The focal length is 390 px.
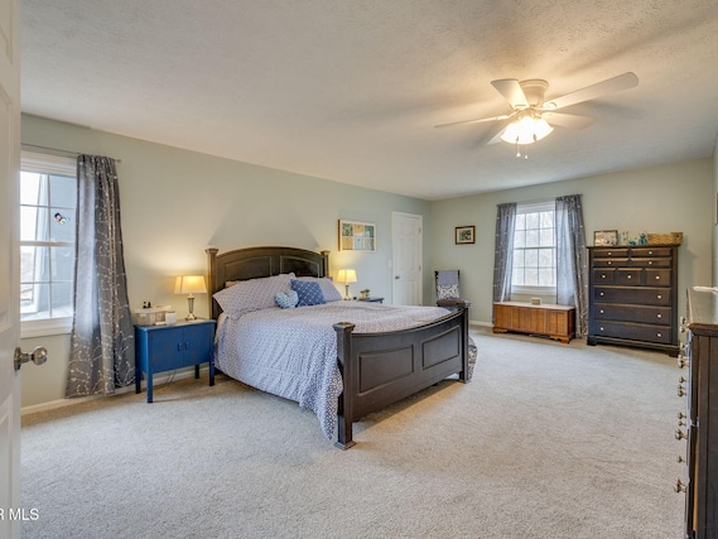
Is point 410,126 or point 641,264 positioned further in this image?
point 641,264

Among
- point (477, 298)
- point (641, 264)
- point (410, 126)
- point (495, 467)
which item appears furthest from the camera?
point (477, 298)

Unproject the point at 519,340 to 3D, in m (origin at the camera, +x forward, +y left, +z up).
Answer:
(5.61, -2.38, -1.04)

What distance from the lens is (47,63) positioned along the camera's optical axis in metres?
2.45

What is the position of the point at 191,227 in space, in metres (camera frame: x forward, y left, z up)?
(4.26, 1.80, 0.45)

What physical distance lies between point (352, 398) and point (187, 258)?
2585 mm

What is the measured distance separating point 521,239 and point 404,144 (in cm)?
337

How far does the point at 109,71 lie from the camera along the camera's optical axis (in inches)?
99.6

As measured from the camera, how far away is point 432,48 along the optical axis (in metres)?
2.20

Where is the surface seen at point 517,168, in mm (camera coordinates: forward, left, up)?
(4979, -2092, 1325)

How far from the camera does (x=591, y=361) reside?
4.40 metres

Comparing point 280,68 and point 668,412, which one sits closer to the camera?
point 280,68

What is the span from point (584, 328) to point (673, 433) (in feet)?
10.3

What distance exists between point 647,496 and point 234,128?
3935 millimetres

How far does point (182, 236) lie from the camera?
13.8 ft

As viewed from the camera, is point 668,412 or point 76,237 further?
point 76,237

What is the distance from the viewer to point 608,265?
494cm

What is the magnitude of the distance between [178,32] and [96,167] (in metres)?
2.03

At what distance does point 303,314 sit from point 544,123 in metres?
2.53

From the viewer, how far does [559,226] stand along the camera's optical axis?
5791mm

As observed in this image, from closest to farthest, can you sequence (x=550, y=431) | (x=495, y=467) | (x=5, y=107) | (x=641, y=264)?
(x=5, y=107) < (x=495, y=467) < (x=550, y=431) < (x=641, y=264)

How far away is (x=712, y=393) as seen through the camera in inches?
39.4

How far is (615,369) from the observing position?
408 centimetres
